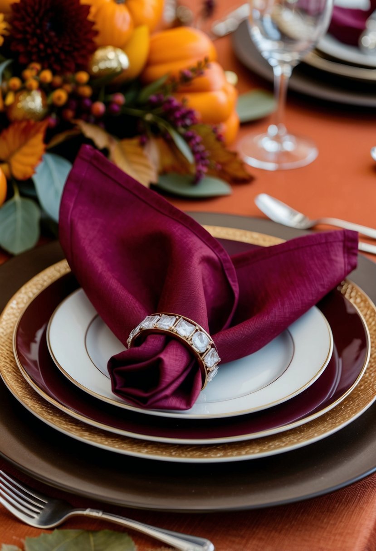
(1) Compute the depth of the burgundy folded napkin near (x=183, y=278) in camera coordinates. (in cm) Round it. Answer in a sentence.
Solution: In camera coordinates, the burgundy folded napkin near (x=183, y=278) has a depth of 70 cm.
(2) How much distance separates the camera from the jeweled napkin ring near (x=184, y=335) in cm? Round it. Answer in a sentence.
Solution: The depth of the jeweled napkin ring near (x=184, y=335) is 65 cm.
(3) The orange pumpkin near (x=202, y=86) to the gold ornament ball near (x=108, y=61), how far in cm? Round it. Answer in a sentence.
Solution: The 3D distance between the orange pumpkin near (x=202, y=86) and the gold ornament ball near (x=108, y=61) comes to 12 cm.
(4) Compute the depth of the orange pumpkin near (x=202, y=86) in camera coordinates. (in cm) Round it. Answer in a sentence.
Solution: The scene depth at the orange pumpkin near (x=202, y=86) is 103 cm.
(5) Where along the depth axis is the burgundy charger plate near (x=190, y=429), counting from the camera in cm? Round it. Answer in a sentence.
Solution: The distance from the camera to the burgundy charger plate near (x=190, y=429) is 63 cm.
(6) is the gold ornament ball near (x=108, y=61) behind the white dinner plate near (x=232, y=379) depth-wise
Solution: yes
